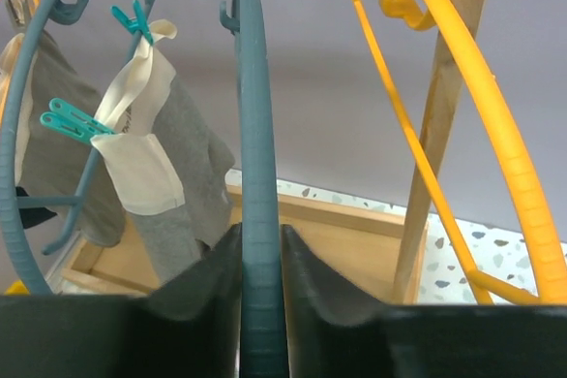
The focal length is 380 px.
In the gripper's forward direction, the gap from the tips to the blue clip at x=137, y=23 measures 27.2 centimeters.
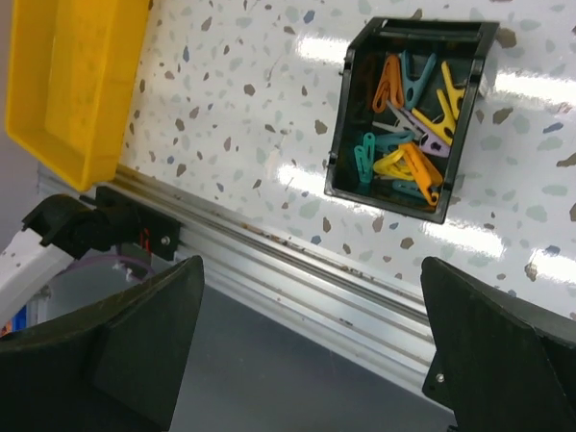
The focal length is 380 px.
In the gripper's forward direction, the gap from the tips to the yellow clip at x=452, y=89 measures 24.9 centimeters.
